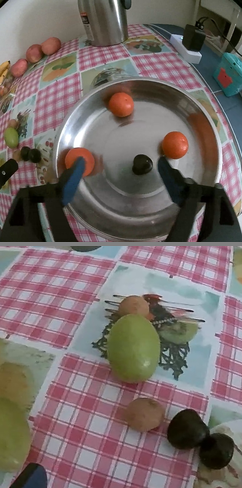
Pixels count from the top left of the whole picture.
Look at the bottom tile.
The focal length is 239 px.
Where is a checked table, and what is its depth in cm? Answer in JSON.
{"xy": [101, 471], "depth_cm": 15.9}
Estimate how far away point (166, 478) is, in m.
0.16
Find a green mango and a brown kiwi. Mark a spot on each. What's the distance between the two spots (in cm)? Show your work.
Green mango: at (134, 349), depth ~ 15.8 cm
Brown kiwi: at (145, 415), depth ~ 15.6 cm
Gap in the image plane ~ 4.5 cm
Depth gap = 15.8 - 15.6 = 0.2 cm
Total distance = sqrt(gap in the image plane**2 + depth gap**2) = sqrt(4.5**2 + 0.2**2) = 4.5 cm
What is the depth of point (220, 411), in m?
0.18
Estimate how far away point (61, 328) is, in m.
0.20
